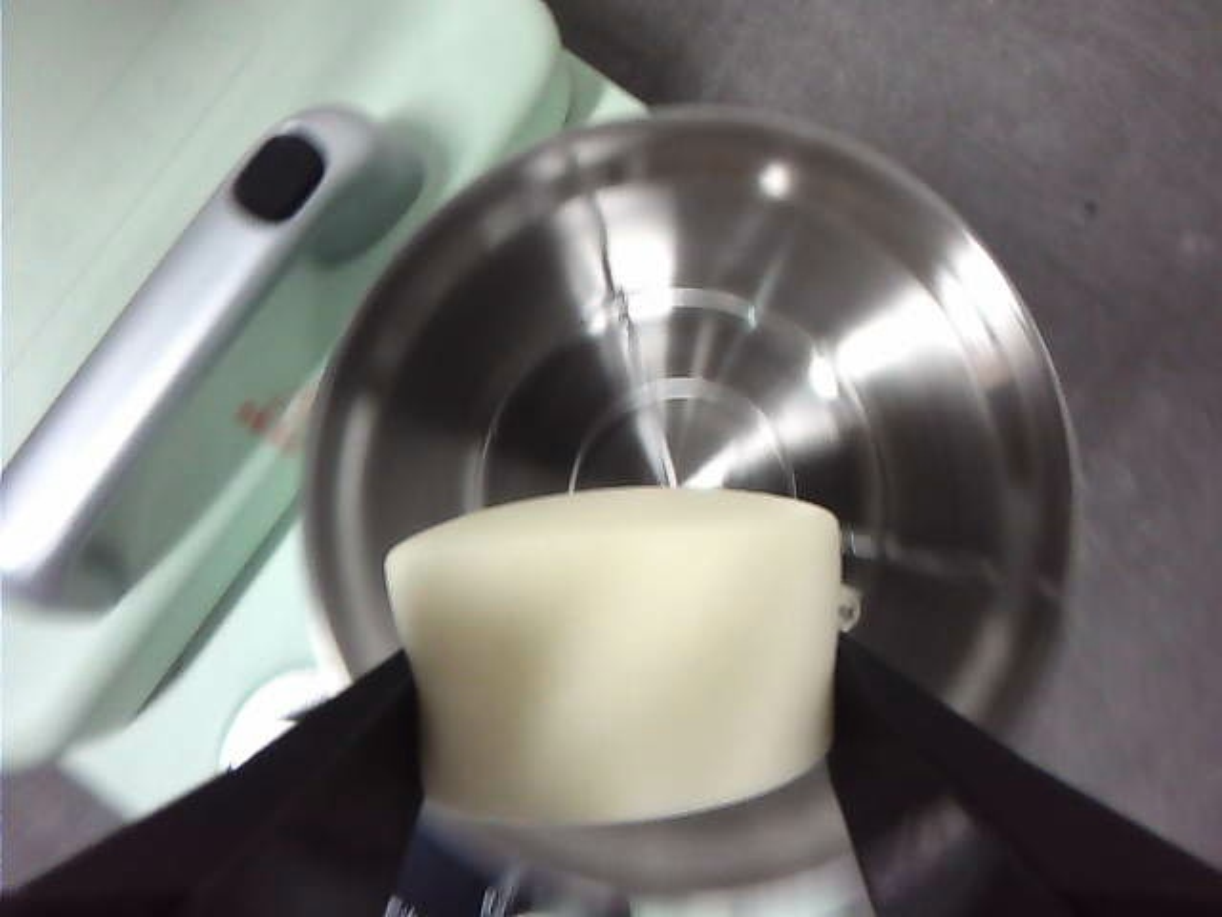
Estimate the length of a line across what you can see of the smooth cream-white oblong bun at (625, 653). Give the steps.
True span ≈ 5.1 cm
Opposite edges: (414, 673), (834, 635)
Span in the image = sqrt((834 - 414)^2 + (673 - 635)^2) = 422 px
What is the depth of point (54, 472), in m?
0.190
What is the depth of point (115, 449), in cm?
19.2
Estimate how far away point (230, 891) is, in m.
0.069
